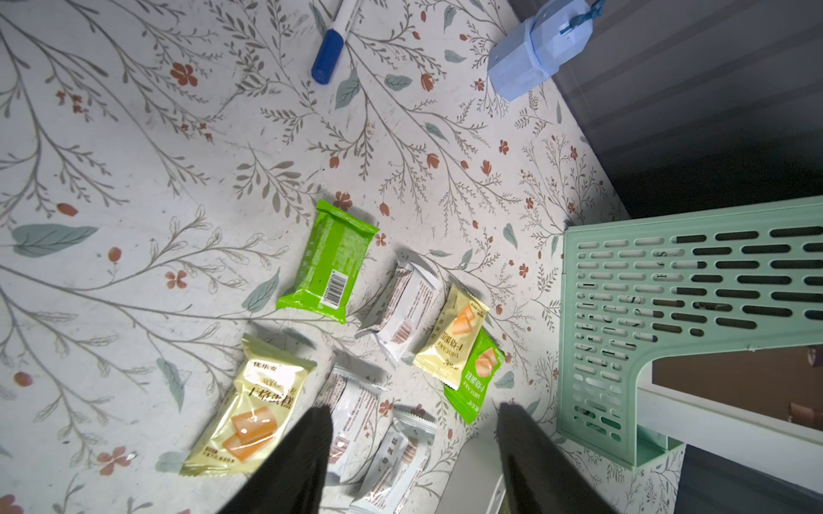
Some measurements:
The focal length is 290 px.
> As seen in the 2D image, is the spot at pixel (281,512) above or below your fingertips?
below
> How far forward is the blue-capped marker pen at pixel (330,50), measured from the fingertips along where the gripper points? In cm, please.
21.3 cm
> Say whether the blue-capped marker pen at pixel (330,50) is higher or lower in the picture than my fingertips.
higher
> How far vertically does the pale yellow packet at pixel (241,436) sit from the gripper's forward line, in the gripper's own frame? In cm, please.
down: 9.5 cm
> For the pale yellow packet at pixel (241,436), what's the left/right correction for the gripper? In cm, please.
left: 11.0 cm
